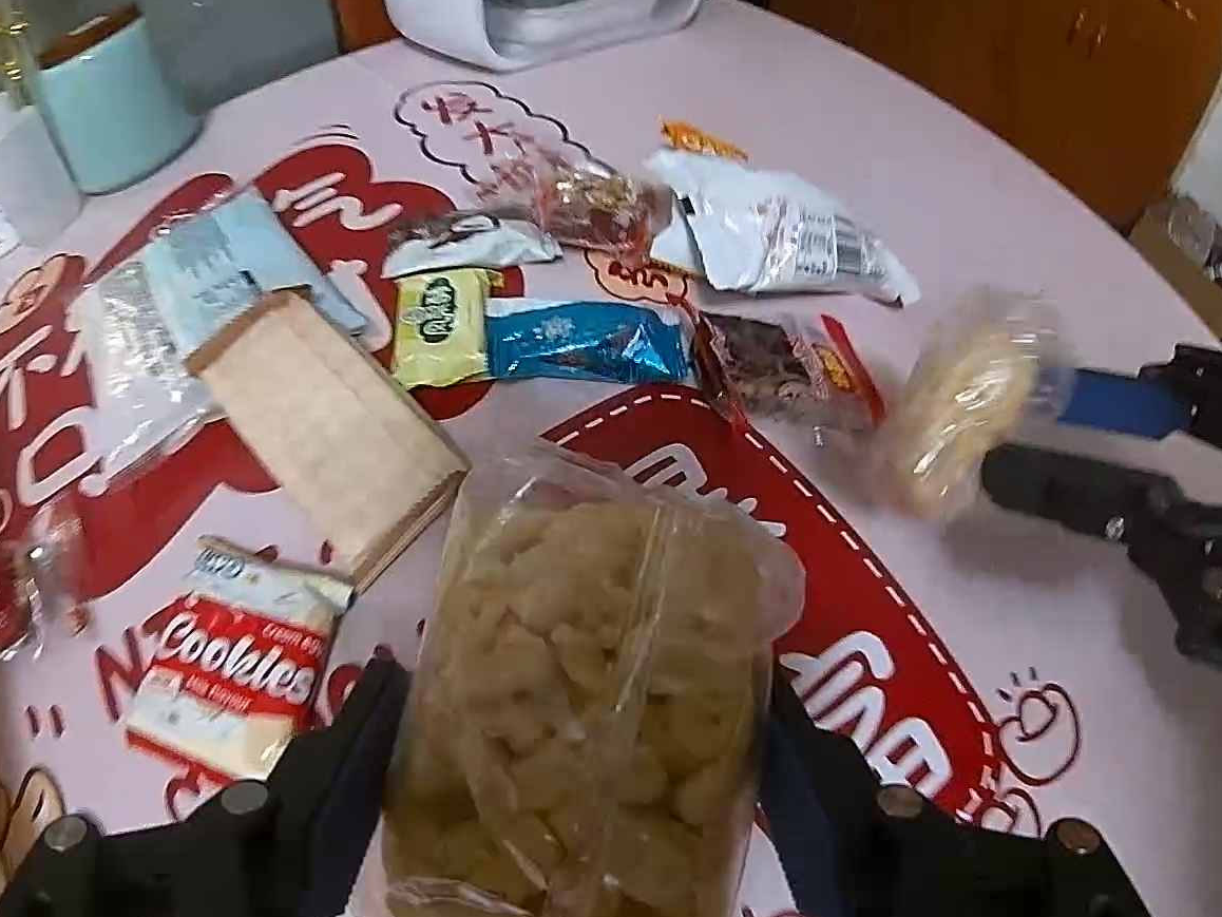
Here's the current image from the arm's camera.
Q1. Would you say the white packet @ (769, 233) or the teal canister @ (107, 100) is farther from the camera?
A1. The teal canister is deeper.

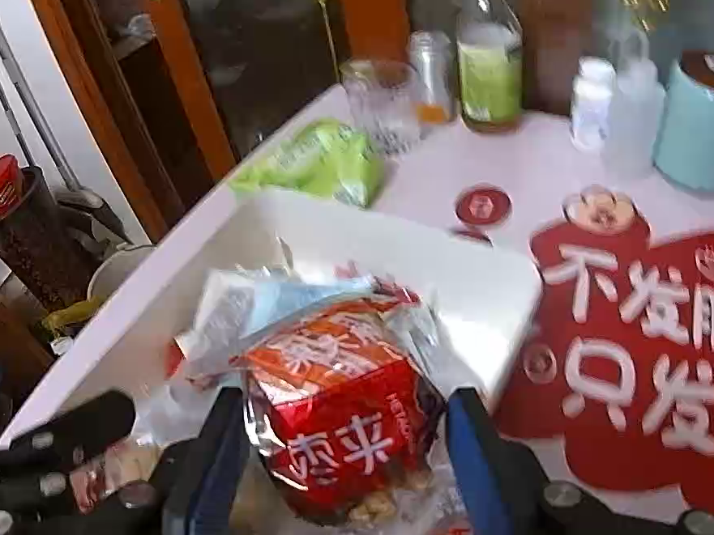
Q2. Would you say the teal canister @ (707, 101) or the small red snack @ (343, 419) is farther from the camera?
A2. The teal canister is deeper.

